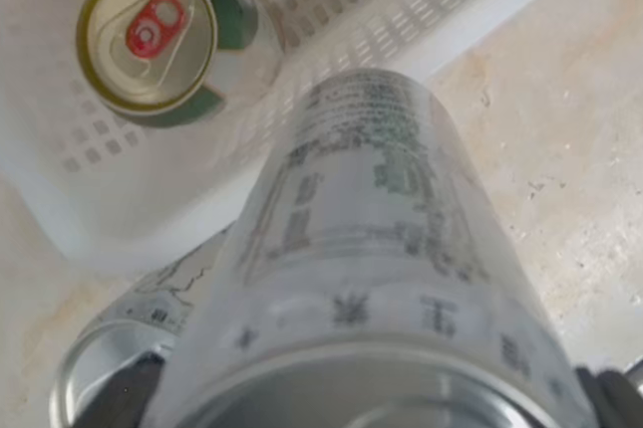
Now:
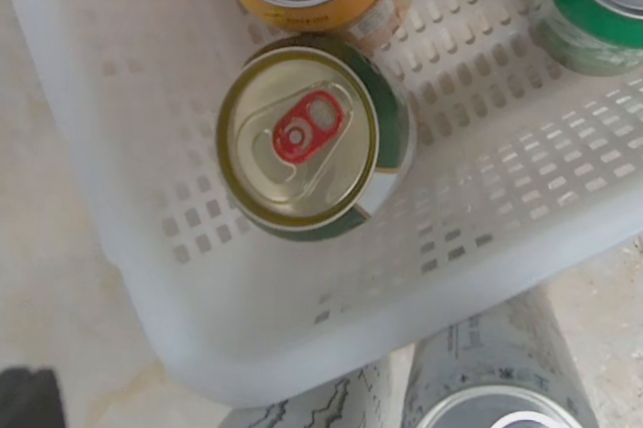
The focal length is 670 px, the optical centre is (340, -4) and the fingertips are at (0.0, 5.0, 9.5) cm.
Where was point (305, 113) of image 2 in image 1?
[151, 14]
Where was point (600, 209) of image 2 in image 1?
[416, 49]
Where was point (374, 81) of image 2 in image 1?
out of view
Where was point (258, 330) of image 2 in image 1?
[147, 212]
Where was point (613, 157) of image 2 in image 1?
[430, 14]
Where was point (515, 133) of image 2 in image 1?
[367, 20]
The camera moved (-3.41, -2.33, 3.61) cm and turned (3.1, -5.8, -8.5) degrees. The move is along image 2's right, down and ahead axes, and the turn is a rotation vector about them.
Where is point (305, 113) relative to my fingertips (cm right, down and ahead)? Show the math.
In image 1: (151, 14)
Lens distortion: small
With the camera's turn undone = (151, 14) rotated by (-3.1, 5.8, 8.5) degrees = (219, 27)
Shift in x = 219 - 305 = -86 px
Pixels from centre = 219 - 340 = -121 px
Depth = (focal length * move right - pixels from centre * move ahead) / shift = (670 * (-3.41) - (-121) * 3.61) / (-86) = (-2284.7 - (-436.81)) / (-86) = -1847.89 / (-86) = 21.5 cm
Right of the camera: about -1.1 cm
Down from the camera: about 3.5 cm
From the fingertips = (right, down, depth) - fingertips = (-1.1, 3.5, 21.5) - (0.0, 5.0, 9.5) = (-1.1, -1.5, 12.0) cm
Between the fingers? no
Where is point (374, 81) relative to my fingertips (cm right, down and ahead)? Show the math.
In image 1: out of view, so can't triangulate
Estimated depth: about 21.8 cm
Right of the camera: about 1.1 cm
Down from the camera: about 2.6 cm
From the fingertips = (right, down, depth) - fingertips = (1.1, 2.6, 21.8) - (0.0, 5.0, 9.5) = (1.1, -2.4, 12.3) cm
Between the fingers? no
